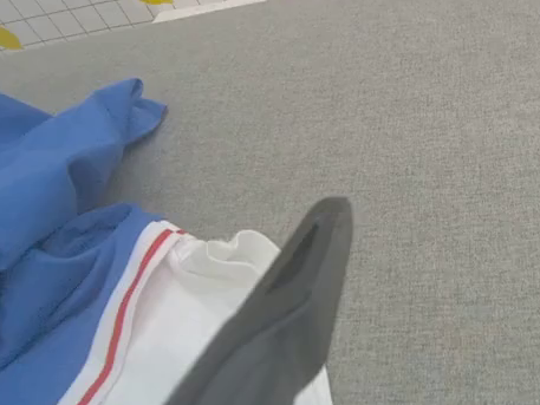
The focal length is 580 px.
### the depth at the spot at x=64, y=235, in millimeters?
309 millimeters

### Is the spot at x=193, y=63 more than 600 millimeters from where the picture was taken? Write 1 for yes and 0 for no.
0

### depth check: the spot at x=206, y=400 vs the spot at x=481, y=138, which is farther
The spot at x=481, y=138

